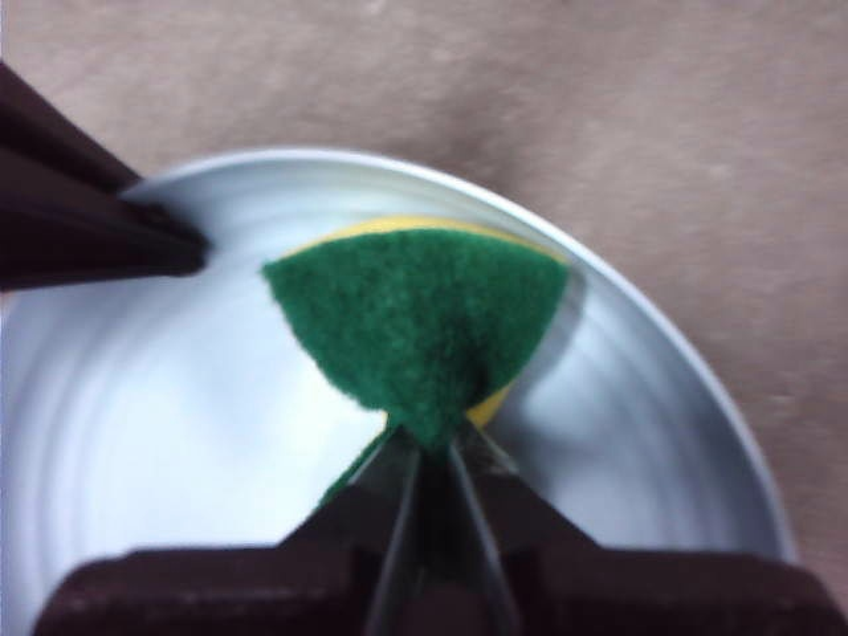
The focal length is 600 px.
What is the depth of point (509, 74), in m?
0.381
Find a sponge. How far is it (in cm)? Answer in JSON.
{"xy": [419, 314], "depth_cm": 11.8}
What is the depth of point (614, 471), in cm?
16.8
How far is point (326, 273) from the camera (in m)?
0.125
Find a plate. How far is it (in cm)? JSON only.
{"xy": [172, 418], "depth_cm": 19.6}
